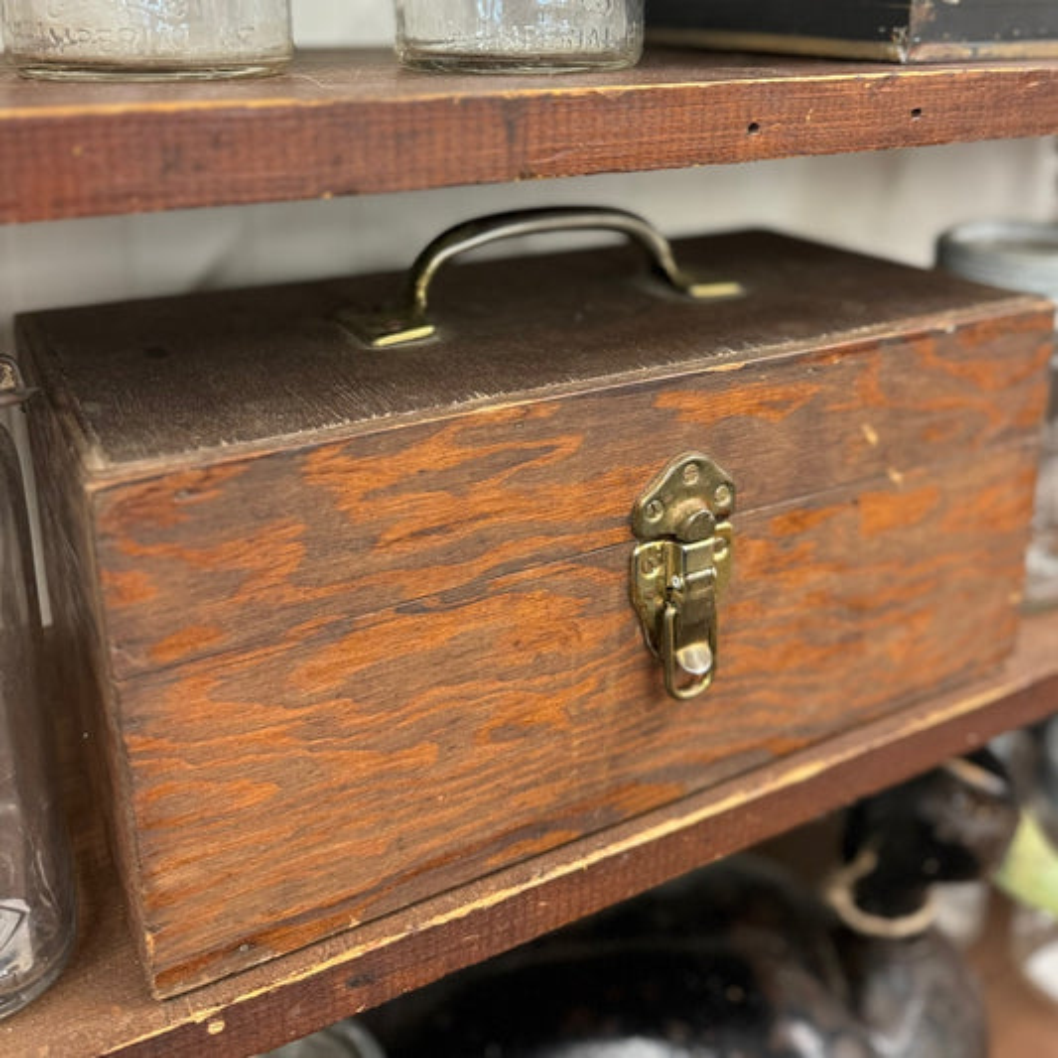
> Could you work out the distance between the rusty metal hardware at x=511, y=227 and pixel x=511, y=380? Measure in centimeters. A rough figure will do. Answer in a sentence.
The distance is about 7 centimetres.
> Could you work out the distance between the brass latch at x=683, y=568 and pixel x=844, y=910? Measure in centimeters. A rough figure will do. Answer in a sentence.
The distance is about 27 centimetres.
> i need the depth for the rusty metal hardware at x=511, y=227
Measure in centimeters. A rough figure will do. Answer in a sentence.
Its depth is about 61 centimetres.
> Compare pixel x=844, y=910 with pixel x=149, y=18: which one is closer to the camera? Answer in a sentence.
Pretty sure it's pixel x=149, y=18.
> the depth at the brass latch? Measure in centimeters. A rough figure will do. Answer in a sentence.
The brass latch sits about 60 centimetres away.
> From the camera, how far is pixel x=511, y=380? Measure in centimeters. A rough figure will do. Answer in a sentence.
I'd say 57 centimetres.
